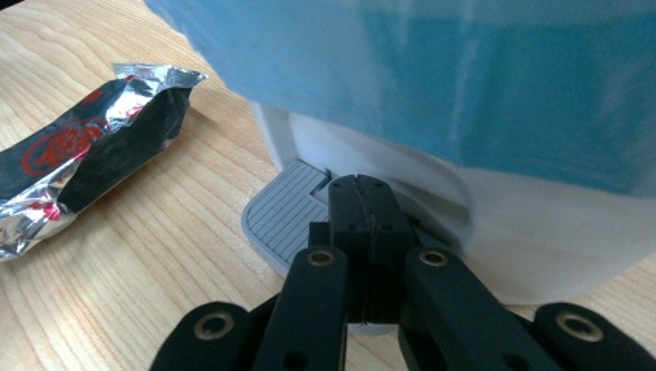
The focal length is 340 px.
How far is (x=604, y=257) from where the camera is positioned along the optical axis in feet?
0.267

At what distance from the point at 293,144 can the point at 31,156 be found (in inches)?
6.50

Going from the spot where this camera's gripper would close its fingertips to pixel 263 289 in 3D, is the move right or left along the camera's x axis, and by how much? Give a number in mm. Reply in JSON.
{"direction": "left", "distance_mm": 35}

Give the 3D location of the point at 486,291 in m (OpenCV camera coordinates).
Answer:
(0.029, 0.019, 0.060)

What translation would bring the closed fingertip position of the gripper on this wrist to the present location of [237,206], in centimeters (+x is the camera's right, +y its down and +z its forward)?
(-5.3, 0.4, 5.2)

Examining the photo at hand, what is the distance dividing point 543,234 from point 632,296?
0.079 m

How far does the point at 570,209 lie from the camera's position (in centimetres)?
6.7

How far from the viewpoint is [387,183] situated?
9.3 cm

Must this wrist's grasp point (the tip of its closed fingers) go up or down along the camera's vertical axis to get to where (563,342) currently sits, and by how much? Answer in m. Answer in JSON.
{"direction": "down", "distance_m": 0.018}

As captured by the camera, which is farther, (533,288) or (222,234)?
(222,234)

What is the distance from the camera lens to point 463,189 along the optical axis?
7.8cm

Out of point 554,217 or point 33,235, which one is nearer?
point 554,217

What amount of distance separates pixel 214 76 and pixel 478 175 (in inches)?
8.42

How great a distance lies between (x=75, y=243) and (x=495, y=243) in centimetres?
18.4

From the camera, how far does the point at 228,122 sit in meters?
0.203

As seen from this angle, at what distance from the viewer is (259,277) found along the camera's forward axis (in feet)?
0.461

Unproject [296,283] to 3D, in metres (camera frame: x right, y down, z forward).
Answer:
(-0.006, 0.018, 0.062)

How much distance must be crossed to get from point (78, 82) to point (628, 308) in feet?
1.139

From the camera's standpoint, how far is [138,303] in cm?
14.0

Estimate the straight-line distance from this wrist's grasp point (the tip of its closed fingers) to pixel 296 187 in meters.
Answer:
0.028

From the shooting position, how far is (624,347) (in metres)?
0.050

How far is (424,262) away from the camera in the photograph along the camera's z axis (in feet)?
0.227

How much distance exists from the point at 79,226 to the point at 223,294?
92 millimetres

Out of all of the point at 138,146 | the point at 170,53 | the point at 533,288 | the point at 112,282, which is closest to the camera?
the point at 533,288

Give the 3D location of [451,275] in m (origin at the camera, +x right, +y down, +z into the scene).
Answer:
(0.024, 0.017, 0.064)

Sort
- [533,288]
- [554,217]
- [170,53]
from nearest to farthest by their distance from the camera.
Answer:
[554,217], [533,288], [170,53]

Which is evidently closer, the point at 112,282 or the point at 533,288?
the point at 533,288
